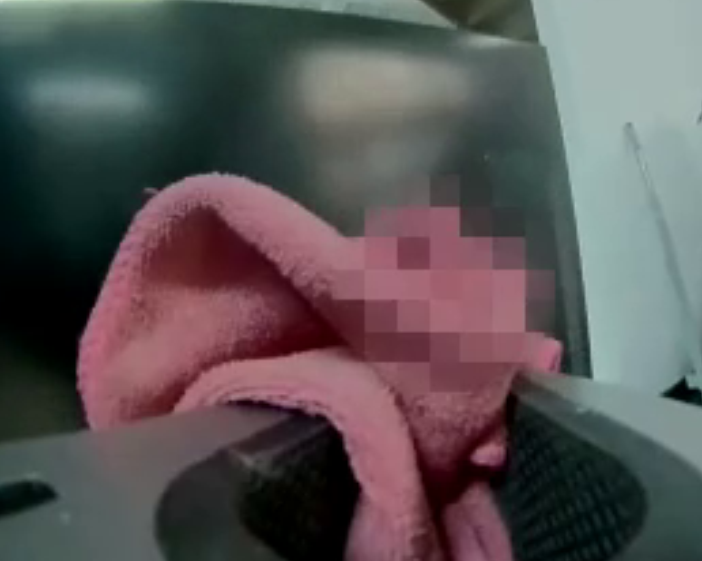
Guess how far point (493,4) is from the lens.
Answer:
Approximately 2149 millimeters.
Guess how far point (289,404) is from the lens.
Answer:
Approximately 96 millimeters.
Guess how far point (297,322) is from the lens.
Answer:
Approximately 111 millimeters.
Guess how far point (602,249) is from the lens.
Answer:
Approximately 1050 millimeters.
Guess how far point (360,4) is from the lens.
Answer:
Approximately 2618 millimeters.
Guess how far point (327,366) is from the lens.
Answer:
Approximately 101 millimeters.
